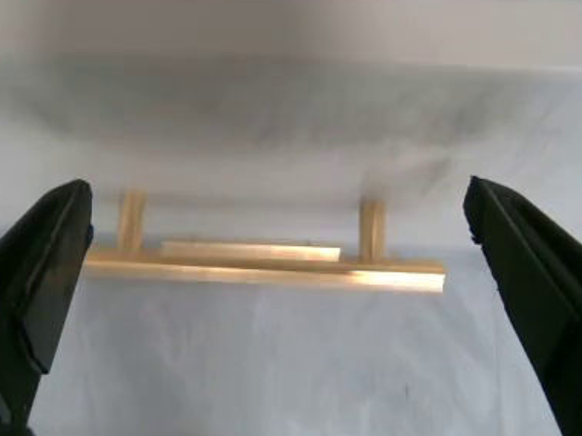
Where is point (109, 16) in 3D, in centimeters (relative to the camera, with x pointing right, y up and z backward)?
(-4.1, 4.6, -10.8)

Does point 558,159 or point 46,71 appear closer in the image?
point 46,71

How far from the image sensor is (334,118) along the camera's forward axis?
0.137 metres

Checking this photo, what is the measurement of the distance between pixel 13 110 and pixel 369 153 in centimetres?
10.6

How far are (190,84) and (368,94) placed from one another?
0.044 m

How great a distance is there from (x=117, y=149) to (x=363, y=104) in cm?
7.9

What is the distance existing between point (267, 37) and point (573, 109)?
0.083 m

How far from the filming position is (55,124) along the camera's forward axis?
13.9cm

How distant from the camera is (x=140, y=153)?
159mm

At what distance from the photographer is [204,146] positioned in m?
0.152

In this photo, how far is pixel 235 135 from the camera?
5.72 inches

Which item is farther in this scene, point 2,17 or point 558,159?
point 558,159

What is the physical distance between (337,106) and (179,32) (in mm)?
45

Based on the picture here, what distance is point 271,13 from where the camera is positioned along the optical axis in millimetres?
111

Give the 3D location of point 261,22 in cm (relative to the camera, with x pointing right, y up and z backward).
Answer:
(-0.7, 4.4, -11.1)

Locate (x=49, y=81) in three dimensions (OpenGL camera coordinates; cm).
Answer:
(-6.0, 3.4, -11.8)

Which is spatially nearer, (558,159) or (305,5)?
(305,5)

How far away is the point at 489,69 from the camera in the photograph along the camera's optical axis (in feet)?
0.384

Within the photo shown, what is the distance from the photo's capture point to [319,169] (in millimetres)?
168

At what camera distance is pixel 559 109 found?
0.443 ft

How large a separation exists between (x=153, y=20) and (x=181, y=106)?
0.026 metres
